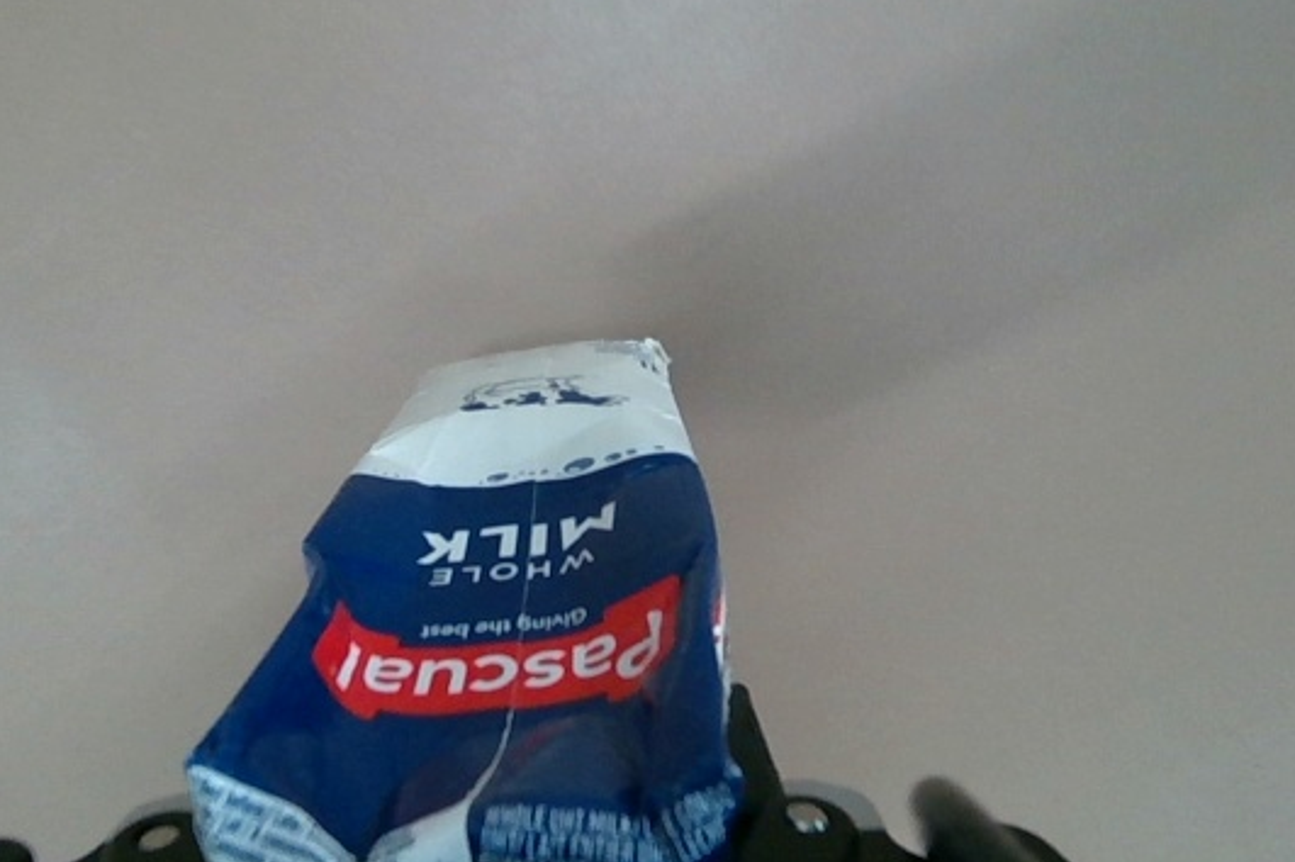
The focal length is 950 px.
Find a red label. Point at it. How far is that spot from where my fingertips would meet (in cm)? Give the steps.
Where the fingertips would meet: at (518, 724), depth ≈ 16.4 cm
Red label: at (376, 675), depth ≈ 12.8 cm
Ahead = object depth − fingertip depth = 12.8 − 16.4 = -3.6 cm
Right of the fingertips ≈ -1.7 cm
Down from the fingertips ≈ -2.0 cm
Straight-line distance = √(ahead² + right² + down²) = √((-3.6)² + (-1.7)² + (-2.0)²) = 4.5 cm
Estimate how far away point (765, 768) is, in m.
0.13
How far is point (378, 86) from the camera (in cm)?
33.9
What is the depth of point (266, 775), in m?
0.11
